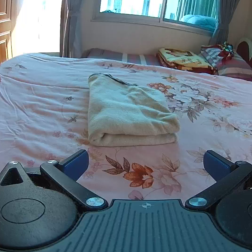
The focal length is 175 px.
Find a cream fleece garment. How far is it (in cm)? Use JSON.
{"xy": [128, 113], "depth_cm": 36.3}
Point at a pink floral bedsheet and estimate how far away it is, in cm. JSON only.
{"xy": [29, 92], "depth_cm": 43.4}
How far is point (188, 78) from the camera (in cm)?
73.6
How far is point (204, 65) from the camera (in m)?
1.569
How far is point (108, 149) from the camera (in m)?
0.325
